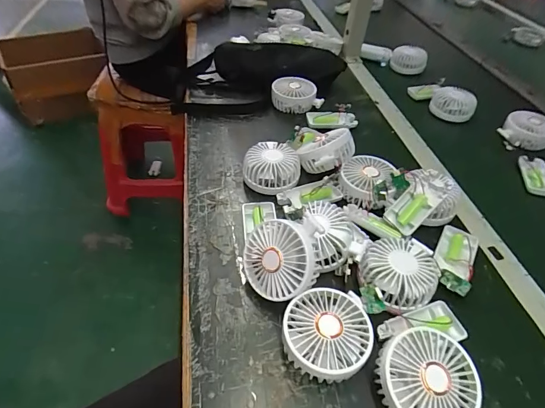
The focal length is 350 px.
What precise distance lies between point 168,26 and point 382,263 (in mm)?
933

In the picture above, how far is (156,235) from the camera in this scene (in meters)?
1.40

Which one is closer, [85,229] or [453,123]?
[453,123]

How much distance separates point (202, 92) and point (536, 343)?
70.8 cm

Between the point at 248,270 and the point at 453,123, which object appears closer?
the point at 248,270

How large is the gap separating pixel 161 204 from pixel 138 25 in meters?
0.69

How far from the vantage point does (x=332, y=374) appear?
317 millimetres

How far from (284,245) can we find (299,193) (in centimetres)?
16.8

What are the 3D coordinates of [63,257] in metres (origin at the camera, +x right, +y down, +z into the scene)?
(-0.902, 0.230, 1.512)

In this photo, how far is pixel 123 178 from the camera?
4.617ft

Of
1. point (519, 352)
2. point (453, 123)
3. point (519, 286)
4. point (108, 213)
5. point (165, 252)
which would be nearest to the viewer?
point (519, 352)

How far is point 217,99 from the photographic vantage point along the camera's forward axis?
2.463 feet

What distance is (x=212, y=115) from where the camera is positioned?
692mm

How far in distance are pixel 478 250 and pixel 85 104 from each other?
7.015 ft

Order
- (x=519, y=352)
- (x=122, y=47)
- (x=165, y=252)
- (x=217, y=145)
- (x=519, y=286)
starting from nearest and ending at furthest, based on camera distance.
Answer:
(x=519, y=352), (x=519, y=286), (x=217, y=145), (x=122, y=47), (x=165, y=252)

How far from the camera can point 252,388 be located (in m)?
0.34

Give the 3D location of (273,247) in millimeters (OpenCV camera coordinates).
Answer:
(2, 47, 378)

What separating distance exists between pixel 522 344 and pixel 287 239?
0.29 meters

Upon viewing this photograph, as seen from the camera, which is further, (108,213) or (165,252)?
(108,213)

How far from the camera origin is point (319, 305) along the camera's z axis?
37.7cm

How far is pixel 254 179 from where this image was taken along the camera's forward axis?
0.53 m

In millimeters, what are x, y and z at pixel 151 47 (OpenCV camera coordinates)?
(-353, -456, 1017)

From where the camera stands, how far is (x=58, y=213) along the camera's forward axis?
5.117 ft
